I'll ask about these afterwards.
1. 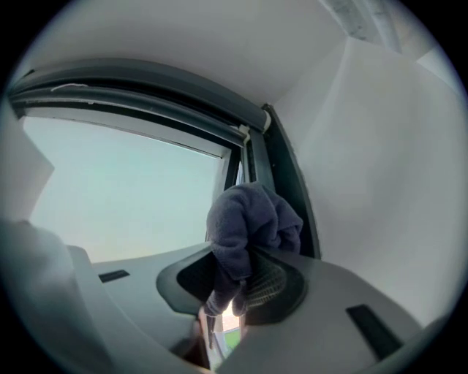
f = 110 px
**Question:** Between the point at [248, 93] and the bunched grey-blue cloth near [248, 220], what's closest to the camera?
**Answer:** The bunched grey-blue cloth near [248, 220].

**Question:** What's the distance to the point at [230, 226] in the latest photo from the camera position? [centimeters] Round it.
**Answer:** 8 centimeters.

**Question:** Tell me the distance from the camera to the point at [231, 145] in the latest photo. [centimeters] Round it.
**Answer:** 20 centimeters.

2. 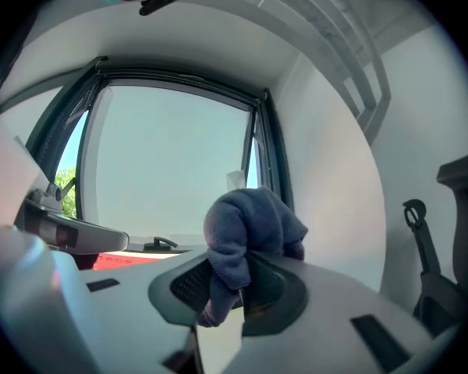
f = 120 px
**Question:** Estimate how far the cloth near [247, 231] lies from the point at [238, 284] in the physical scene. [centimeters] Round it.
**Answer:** 5 centimeters.

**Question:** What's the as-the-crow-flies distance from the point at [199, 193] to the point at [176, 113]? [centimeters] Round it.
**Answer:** 39 centimeters.

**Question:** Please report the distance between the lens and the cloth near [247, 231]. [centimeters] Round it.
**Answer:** 8 centimeters.

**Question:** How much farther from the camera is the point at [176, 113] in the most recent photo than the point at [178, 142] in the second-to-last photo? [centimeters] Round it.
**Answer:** 27 centimeters.

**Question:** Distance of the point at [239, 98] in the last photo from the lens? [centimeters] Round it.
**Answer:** 48 centimeters.

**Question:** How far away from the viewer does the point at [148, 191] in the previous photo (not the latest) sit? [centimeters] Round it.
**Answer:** 18 centimeters.

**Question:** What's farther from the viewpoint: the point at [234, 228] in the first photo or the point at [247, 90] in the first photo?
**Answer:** The point at [247, 90] in the first photo.

